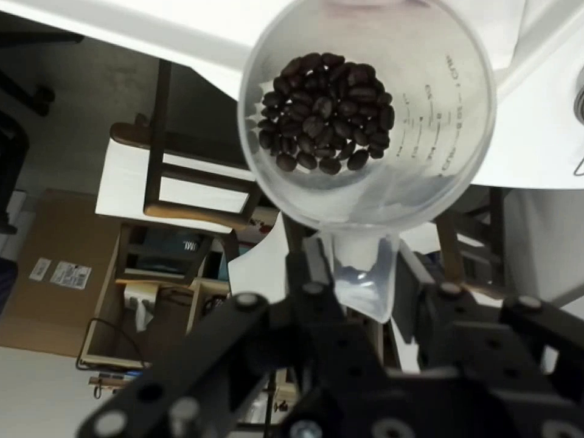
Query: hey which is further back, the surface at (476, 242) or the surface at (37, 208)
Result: surface at (37, 208)
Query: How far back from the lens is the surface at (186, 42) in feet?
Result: 1.3
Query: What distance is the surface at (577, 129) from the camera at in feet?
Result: 1.5
